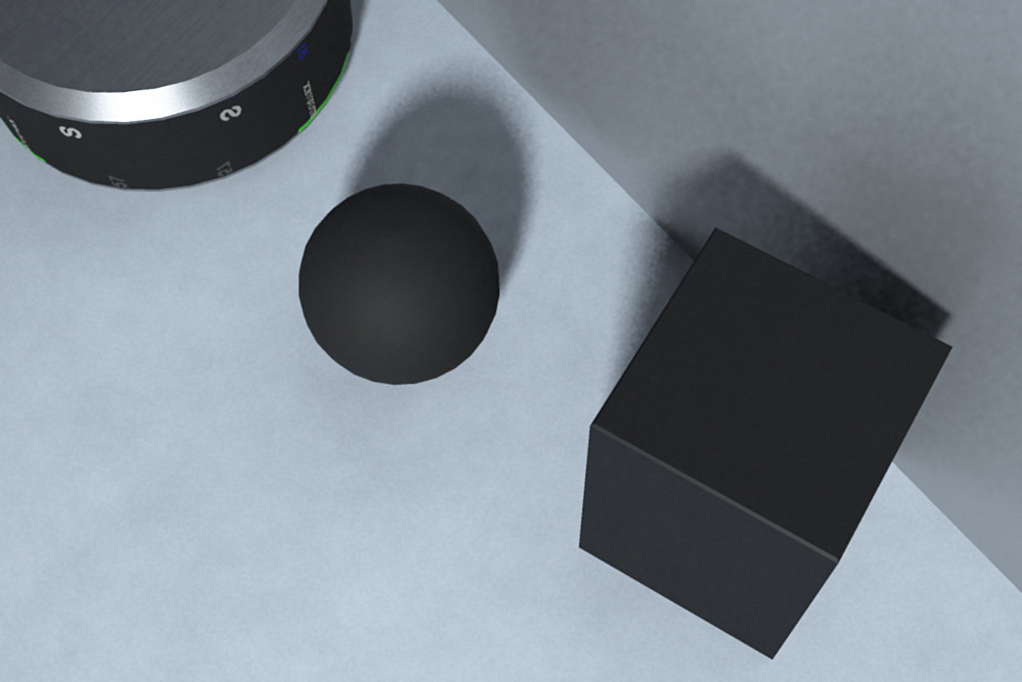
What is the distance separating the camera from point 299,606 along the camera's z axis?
269 mm

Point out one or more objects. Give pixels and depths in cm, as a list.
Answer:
- block (750, 439): 21.4 cm

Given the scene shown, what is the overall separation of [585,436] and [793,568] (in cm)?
7.4

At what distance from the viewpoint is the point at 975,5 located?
180 millimetres

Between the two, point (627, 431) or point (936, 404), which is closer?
point (627, 431)

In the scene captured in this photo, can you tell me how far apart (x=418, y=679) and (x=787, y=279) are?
10.4 cm

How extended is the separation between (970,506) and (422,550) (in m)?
0.105

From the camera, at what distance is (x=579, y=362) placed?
29.1 cm

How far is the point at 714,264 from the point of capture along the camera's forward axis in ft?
0.745

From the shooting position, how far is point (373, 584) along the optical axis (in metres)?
0.271

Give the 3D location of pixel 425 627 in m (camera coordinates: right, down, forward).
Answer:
(-0.016, 0.055, 0.267)

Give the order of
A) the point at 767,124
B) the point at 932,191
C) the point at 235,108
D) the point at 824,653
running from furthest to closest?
the point at 235,108
the point at 824,653
the point at 767,124
the point at 932,191

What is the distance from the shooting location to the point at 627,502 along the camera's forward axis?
0.235 metres

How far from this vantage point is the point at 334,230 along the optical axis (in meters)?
0.263

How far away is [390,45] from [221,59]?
55mm

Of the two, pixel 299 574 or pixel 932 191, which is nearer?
pixel 932 191

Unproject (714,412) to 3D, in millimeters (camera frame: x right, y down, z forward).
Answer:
(31, 11, 216)

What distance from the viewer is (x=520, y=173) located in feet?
1.020
